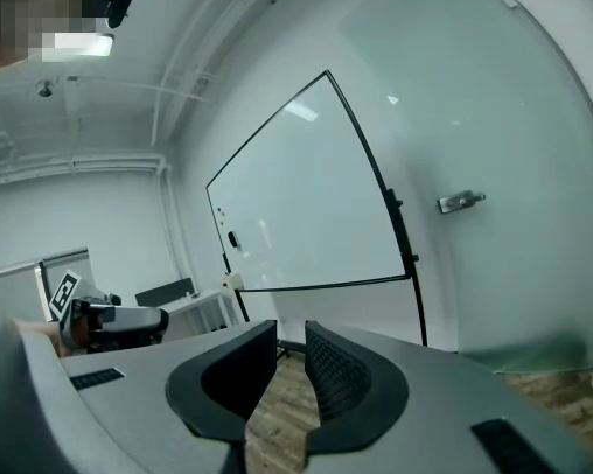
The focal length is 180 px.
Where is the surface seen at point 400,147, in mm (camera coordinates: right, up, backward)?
(531, 449, -761)

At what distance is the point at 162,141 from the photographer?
241.9cm

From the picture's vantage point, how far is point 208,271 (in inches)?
92.55

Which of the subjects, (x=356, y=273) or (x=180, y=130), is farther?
(x=180, y=130)

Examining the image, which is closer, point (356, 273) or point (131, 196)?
point (356, 273)

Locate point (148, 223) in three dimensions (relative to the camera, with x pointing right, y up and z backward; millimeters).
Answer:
(-2186, 186, -2158)

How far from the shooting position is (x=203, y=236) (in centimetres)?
226.7

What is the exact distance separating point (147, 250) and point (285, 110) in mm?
2605

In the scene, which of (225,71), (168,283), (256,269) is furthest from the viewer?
(168,283)

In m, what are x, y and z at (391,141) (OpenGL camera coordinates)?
(0.494, 0.490, -0.782)

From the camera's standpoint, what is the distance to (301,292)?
4.719ft

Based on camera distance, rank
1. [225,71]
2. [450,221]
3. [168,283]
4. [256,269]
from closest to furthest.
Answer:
[450,221]
[256,269]
[225,71]
[168,283]

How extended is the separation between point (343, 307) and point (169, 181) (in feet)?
10.011

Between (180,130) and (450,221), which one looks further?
(180,130)

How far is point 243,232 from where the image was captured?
111.9cm

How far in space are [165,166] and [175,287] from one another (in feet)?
6.043

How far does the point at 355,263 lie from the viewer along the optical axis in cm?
69.9

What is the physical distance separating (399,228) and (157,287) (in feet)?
8.852

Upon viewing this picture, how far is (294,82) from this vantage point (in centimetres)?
106.9

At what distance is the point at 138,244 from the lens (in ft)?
6.573

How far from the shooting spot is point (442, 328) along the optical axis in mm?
804

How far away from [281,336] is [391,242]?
5.373 feet

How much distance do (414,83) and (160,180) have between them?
3.317m
